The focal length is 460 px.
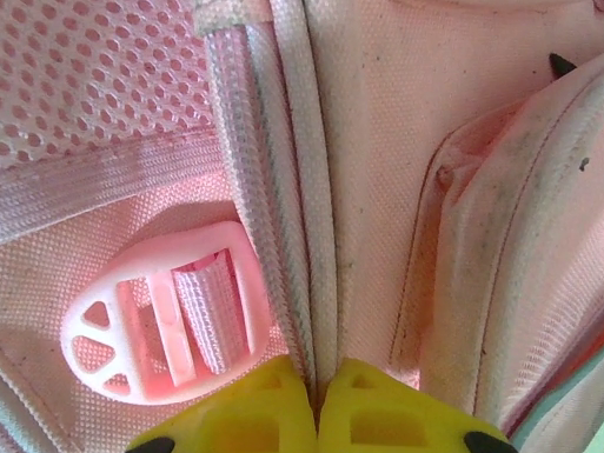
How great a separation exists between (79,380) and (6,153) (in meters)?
0.053

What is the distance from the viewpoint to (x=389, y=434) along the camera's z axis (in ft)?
0.240

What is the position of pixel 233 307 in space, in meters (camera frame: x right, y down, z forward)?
(-0.016, 0.019, 0.110)

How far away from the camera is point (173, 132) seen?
0.099m

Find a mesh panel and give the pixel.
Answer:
(53,38)

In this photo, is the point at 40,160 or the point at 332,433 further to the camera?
the point at 40,160

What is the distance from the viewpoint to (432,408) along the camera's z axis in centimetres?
7.1

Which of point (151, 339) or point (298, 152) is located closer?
point (298, 152)

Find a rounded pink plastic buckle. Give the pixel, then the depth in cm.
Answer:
[164, 314], 10.5 cm

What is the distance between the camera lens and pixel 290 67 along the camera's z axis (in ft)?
0.246

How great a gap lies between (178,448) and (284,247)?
35 mm

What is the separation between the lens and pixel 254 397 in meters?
0.076

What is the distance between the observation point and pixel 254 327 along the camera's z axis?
4.48 inches

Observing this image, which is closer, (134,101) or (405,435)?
(405,435)

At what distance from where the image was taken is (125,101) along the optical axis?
94 millimetres

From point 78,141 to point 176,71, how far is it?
0.024 m

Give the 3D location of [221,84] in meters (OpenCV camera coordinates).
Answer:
(-0.013, -0.023, 0.075)

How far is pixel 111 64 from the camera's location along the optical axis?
9.1cm

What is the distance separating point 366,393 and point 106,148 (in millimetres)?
68
